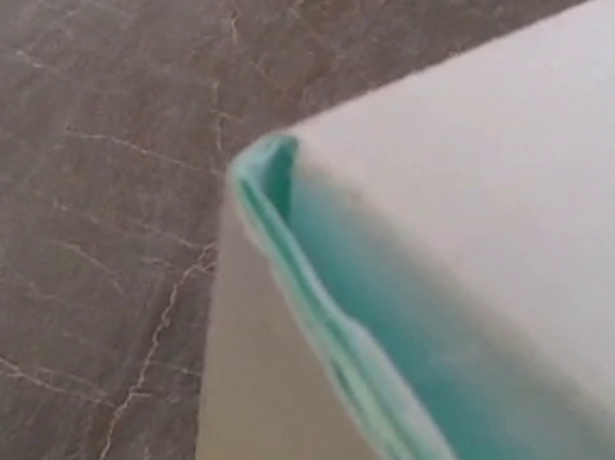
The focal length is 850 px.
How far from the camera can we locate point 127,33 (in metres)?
0.180

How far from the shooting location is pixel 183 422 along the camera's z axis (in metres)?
0.142

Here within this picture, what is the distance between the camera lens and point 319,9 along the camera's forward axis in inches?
7.68

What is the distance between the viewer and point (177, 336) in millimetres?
150

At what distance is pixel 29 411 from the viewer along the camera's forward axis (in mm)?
138

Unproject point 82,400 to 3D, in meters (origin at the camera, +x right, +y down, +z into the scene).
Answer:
(-0.038, 0.029, 0.140)

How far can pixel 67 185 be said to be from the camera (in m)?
0.160

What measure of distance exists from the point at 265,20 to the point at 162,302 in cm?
7.2

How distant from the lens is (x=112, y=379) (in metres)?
0.143

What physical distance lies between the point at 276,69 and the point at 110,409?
0.082 meters

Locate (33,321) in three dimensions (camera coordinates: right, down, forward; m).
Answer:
(-0.047, 0.016, 0.145)

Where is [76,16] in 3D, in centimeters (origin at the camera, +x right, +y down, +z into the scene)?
(-4.8, -4.4, 17.9)

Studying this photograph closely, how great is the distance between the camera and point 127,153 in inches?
6.53

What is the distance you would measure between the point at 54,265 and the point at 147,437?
36 millimetres

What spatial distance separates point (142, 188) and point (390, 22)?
0.073 meters

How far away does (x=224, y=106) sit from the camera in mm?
176
